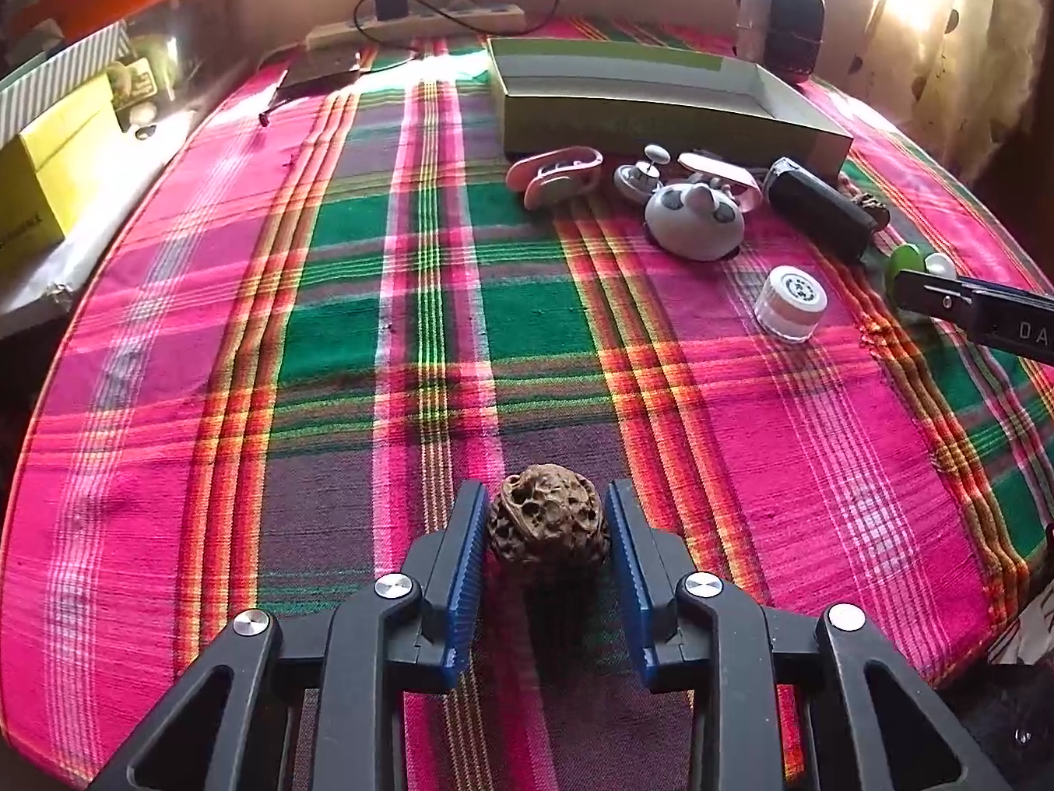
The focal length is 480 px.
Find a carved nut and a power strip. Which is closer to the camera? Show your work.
Carved nut: at (546, 522), depth ≈ 10.1 cm
Power strip: at (499, 16), depth ≈ 43.7 cm
Compare the depths: 10.1 < 43.7
Closer to the camera: carved nut
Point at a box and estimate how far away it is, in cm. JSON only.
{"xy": [685, 86], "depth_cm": 35.2}
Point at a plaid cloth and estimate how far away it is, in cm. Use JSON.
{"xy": [331, 322], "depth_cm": 16.6}
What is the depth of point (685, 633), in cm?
7.0
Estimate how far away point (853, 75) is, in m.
0.65
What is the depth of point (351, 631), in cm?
6.4
